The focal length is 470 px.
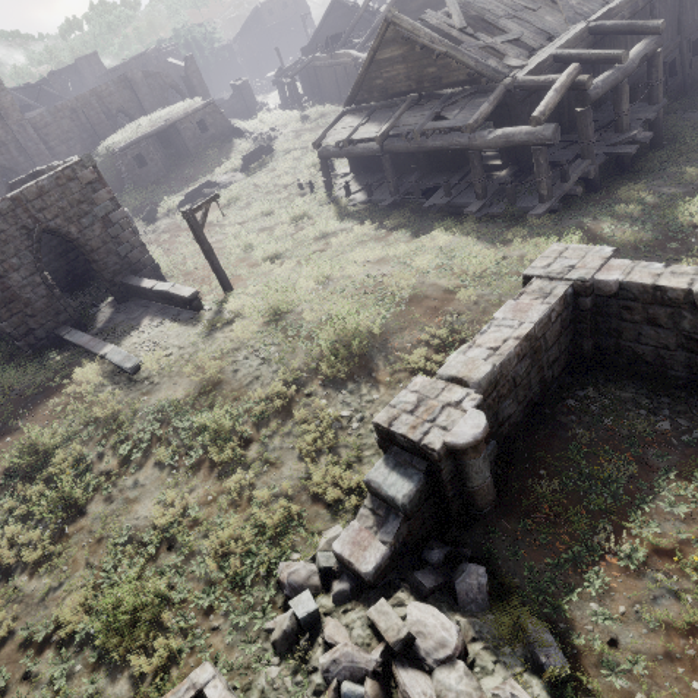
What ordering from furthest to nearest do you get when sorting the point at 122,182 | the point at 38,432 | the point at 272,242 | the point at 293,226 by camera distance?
the point at 122,182, the point at 293,226, the point at 272,242, the point at 38,432

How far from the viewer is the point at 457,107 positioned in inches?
697

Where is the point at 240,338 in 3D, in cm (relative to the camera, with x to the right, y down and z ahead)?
(-313, -30, 1313)

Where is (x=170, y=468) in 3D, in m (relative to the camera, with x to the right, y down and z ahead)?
(-4.10, 2.73, 10.38)

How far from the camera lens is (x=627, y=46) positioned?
66.4ft

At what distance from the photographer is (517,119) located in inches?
677

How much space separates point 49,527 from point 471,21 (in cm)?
2210

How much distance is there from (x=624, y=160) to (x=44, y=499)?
2120 cm

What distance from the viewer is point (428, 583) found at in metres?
6.94

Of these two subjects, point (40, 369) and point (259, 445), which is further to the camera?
point (40, 369)

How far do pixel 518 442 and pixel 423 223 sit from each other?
455 inches

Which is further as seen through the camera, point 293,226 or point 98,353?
point 293,226

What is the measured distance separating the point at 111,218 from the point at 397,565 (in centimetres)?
1610

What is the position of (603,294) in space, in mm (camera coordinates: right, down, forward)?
(4742, -1037, 9364)

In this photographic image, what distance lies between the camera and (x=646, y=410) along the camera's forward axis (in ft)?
30.6

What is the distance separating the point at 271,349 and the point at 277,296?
2289 mm

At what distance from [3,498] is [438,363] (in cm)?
1069

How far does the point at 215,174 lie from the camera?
96.5 feet

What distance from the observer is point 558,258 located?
33.1 ft

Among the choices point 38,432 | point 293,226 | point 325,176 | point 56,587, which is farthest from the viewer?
point 325,176

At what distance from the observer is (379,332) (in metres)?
12.6

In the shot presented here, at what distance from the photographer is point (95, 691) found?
6.89 metres

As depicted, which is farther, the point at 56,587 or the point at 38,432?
the point at 38,432
